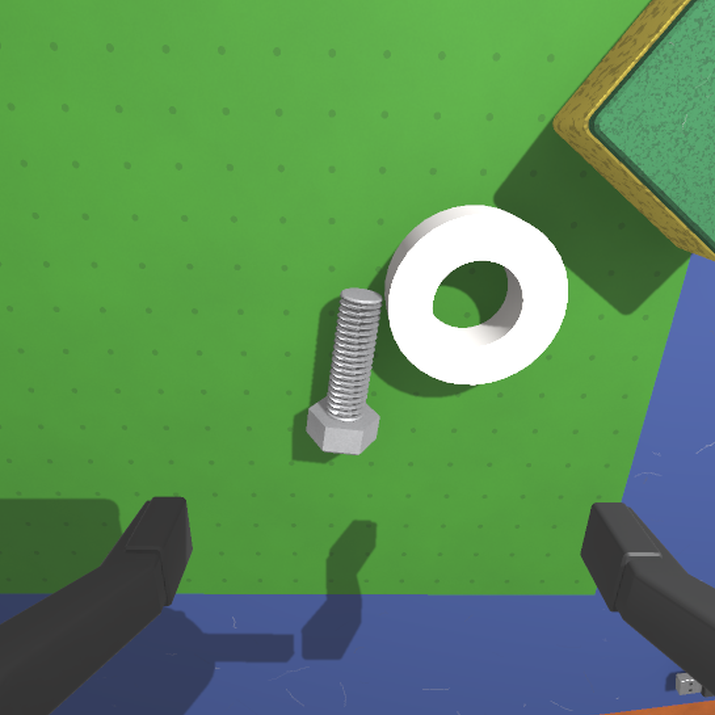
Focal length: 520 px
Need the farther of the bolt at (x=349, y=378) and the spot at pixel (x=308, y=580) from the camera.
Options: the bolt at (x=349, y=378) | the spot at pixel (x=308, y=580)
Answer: the spot at pixel (x=308, y=580)
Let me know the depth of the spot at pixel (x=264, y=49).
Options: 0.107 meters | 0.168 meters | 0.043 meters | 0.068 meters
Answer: 0.168 meters
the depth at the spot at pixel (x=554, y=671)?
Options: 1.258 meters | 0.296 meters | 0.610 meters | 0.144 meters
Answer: 0.296 meters
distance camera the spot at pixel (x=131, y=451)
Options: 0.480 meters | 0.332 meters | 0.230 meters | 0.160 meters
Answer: 0.230 meters
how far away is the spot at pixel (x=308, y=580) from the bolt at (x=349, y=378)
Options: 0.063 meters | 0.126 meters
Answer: 0.126 meters
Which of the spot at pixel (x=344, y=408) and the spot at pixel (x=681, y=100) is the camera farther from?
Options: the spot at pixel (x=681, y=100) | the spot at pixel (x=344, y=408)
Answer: the spot at pixel (x=344, y=408)
